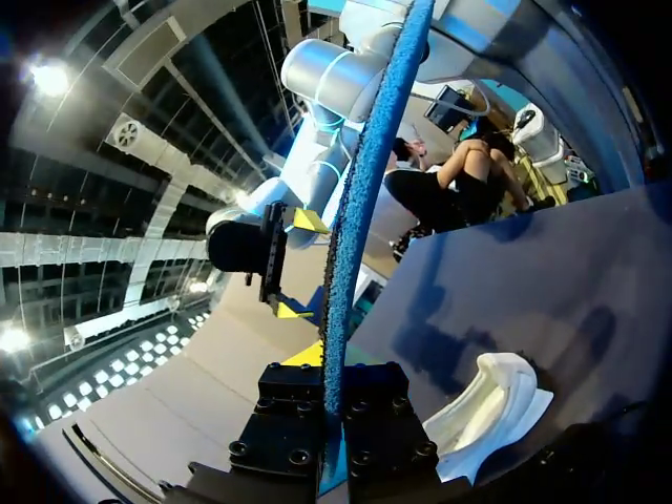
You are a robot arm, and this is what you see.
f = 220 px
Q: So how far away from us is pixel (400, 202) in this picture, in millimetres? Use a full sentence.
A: The distance from the camera to pixel (400, 202) is 1278 millimetres.
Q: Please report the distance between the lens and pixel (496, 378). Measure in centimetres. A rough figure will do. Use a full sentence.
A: In camera coordinates, pixel (496, 378) has a depth of 14 centimetres.
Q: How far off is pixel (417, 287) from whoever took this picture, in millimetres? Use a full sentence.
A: Along the camera's viewing axis, pixel (417, 287) is 684 millimetres out.
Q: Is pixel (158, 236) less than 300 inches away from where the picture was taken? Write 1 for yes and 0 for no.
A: 1
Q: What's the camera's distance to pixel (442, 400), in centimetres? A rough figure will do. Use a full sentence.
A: From the viewpoint of this photo, pixel (442, 400) is 29 centimetres away.
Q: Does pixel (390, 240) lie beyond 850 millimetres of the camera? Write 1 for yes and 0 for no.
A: 1
